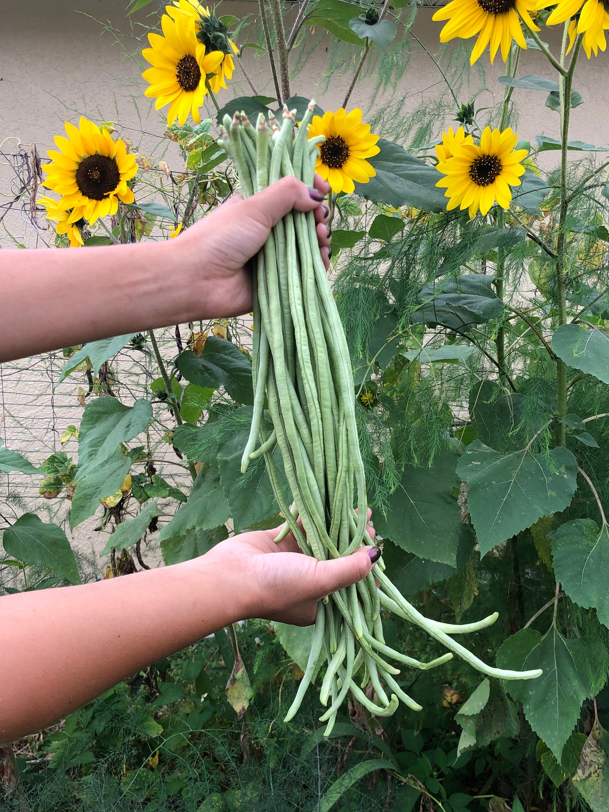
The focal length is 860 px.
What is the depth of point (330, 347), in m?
0.605
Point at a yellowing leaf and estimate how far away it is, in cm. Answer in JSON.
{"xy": [239, 688], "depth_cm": 96.0}
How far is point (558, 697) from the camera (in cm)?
77.1
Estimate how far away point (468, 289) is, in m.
0.872
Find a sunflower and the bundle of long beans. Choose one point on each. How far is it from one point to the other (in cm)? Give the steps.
Sunflower: pixel (178, 68), depth ≈ 77.1 cm
Bundle of long beans: pixel (320, 438), depth ≈ 60.1 cm
Offset in the image plane ≈ 34.8 cm
Depth offset = 77.1 − 60.1 = 17.0 cm
Straight-line distance = √(offset in the image plane² + depth offset²) = √(34.8² + 17.0²) = 38.7 cm
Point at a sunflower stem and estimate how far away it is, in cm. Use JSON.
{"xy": [562, 229], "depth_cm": 77.3}
